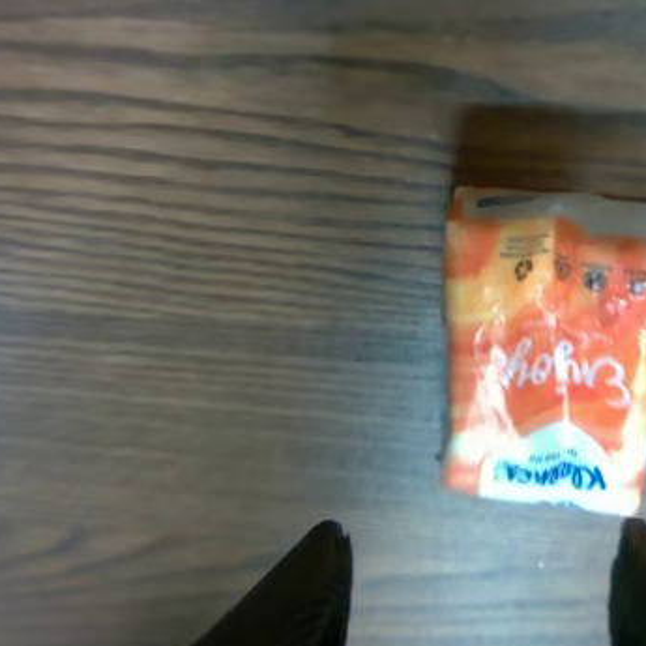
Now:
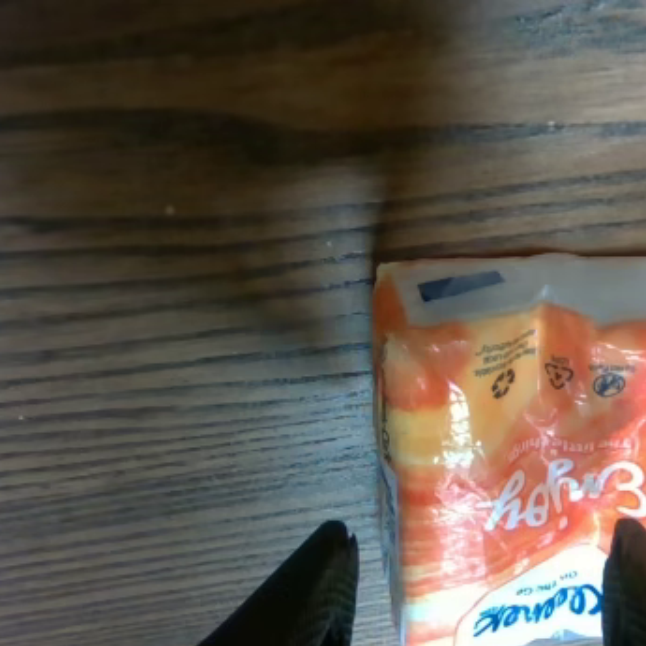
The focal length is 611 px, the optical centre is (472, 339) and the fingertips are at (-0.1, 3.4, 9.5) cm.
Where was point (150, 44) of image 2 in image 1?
[455, 27]
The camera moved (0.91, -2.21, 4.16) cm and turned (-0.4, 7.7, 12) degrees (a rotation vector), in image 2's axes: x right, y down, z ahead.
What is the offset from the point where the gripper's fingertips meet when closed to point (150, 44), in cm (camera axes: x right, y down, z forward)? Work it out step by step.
Match in image 1: (455, 27)
Lens distortion: small
Without the rotation = (455, 27) rotated by (0.4, -7.7, -12) degrees = (305, 35)
Disparity in x = 305 - 150 = 155 px
Pixels from centre = 305 - 472 = -167 px
Depth = (focal length × move right - pixels from centre × move ahead) / disparity = (611 × 0.91 - (-167) × 4.16) / 155 = (556.01 - (-694.72)) / 155 = 1250.73 / 155 = 8.1 cm
Right of the camera = (x - centre x) × depth / focal length = (150 - 472) × 8.1 / 611 = -4.3 cm
Down from the camera = (y - centre y) × depth / focal length = (44 - 339) × 8.1 / 611 = -3.9 cm
From the fingertips = (right, down, depth) - fingertips = (-4.3, -3.9, 8.1) - (-0.1, 3.4, 9.5) = (-4.2, -7.3, -1.4) cm
Is that point where the fingertips would close? no
